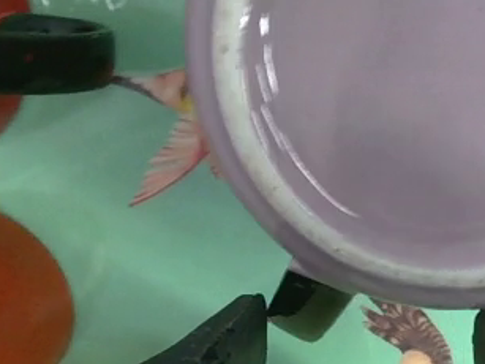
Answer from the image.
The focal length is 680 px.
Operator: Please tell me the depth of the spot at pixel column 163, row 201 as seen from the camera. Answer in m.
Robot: 0.209m
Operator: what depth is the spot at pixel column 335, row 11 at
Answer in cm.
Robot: 9.8cm
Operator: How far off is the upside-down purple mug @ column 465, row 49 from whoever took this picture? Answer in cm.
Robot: 9.4cm
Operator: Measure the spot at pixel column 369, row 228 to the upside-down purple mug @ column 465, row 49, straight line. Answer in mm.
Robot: 30mm
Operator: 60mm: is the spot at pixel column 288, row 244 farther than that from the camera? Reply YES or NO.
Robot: YES
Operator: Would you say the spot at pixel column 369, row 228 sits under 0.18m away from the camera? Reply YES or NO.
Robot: YES
